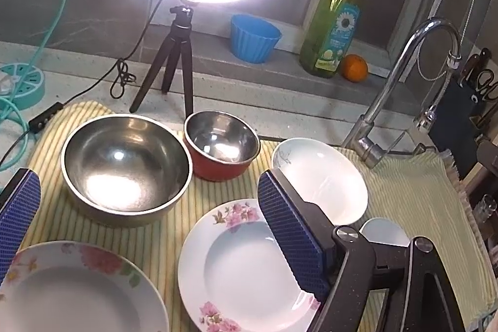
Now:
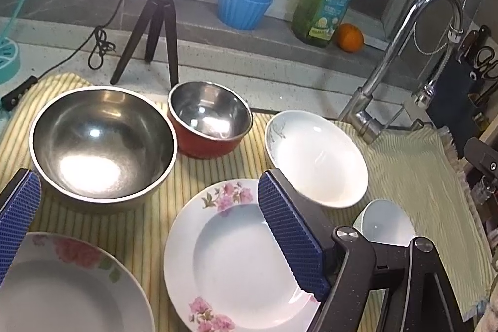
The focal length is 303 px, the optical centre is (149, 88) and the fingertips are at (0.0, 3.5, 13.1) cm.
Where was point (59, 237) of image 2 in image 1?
[84, 246]
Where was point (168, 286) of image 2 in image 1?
[181, 292]
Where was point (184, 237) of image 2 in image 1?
[196, 250]
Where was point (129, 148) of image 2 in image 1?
[148, 170]
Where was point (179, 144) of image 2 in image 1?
[193, 167]
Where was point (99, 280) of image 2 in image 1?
[119, 285]
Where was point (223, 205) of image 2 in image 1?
[232, 222]
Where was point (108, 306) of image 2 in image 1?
[127, 310]
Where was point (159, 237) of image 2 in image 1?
[174, 250]
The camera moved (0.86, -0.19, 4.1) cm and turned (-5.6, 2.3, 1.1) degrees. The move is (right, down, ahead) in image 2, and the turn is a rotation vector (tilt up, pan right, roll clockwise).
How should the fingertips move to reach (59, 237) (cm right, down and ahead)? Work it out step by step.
Same point in image 1: (84, 246)
Lens distortion: large, but it mostly cancels out here
Corrected for the turn = (84, 246) rotated by (5.6, -2.3, -1.1) degrees = (77, 213)
Parallax in y = 213 - 237 = -24 px
Pixels from centre = 213 - 88 = 125 px
Depth = (focal length * move down - pixels from centre * move ahead) / parallax = (303 * (-0.19) - 125 * 4.1) / (-24) = (-57.57 - 512.5) / (-24) = -570.07 / (-24) = 23.8 cm
Right of the camera ~ -8.1 cm
Down from the camera ~ 13.3 cm
From the fingertips = (right, down, depth) - fingertips = (-8.1, 13.3, 23.8) - (0.0, 3.5, 13.1) = (-8.1, 9.8, 10.7) cm
Between the fingers? no
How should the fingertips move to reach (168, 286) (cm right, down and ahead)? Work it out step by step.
Same point in image 1: (181, 292)
Lens distortion: too large to triangulate
Estimated depth ~ 22.7 cm
Right of the camera ~ 1.7 cm
Down from the camera ~ 17.6 cm
From the fingertips = (right, down, depth) - fingertips = (1.7, 17.6, 22.7) - (0.0, 3.5, 13.1) = (1.7, 14.1, 9.6) cm
Between the fingers? no
